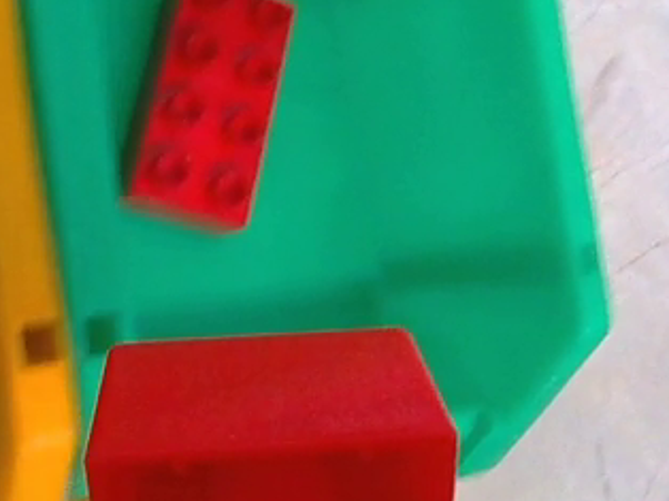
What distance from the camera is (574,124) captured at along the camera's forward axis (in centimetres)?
19.4

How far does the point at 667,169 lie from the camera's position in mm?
323

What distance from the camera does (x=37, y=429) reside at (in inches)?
5.20

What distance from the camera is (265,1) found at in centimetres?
21.7

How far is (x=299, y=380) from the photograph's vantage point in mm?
79

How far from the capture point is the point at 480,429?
21.7cm

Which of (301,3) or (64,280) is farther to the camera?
(301,3)

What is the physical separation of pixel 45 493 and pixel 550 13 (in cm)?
14.7

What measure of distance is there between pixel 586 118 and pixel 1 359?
23.2 cm

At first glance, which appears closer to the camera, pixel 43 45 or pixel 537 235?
pixel 43 45

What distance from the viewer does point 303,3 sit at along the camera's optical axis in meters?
0.247

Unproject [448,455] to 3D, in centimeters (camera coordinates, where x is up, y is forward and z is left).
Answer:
(-1.7, 7.2, -1.0)

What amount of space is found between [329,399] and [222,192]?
13.9 cm

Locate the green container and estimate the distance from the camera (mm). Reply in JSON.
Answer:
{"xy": [435, 39], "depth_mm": 219}

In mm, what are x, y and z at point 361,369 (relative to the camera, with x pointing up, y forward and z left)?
(-11, 81, -2)

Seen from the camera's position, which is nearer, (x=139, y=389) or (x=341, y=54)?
(x=139, y=389)

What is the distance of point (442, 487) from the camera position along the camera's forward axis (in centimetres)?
7.2

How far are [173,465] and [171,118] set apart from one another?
14.8cm
